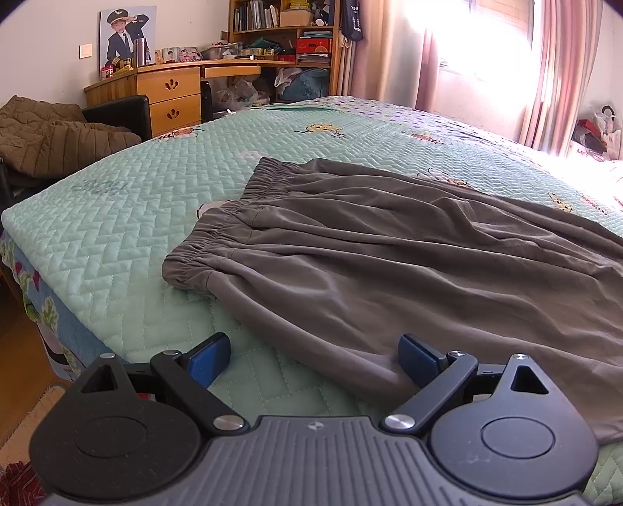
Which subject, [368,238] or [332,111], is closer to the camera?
[368,238]

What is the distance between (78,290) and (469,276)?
0.296m

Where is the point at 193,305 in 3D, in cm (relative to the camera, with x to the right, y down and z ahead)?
(-7.7, 2.3, 17.3)

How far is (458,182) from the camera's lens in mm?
418

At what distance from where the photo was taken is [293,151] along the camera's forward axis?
0.450 meters

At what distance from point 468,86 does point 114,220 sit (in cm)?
259.6

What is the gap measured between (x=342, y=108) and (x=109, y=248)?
3.466ft

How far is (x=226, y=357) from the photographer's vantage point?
14.0 cm

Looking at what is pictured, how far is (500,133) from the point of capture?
189.8 centimetres

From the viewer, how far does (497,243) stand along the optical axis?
0.218 meters

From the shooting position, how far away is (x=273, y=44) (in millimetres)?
1791

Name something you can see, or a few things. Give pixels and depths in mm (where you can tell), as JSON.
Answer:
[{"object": "elastic waistband", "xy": [241, 202]}, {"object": "wooden desk", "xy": [171, 90], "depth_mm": 1044}, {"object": "green quilted bed cover", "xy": [136, 202], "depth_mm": 273}, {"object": "brown padded jacket", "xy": [46, 132]}]

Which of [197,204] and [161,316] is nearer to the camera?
[161,316]

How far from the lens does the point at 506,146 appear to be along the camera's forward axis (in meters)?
0.991

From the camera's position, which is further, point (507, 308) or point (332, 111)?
point (332, 111)

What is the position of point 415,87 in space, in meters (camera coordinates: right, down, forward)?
(0.788, -1.429, 1.866)

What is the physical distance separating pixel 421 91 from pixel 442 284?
2.370 m

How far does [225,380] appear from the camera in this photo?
0.451 feet
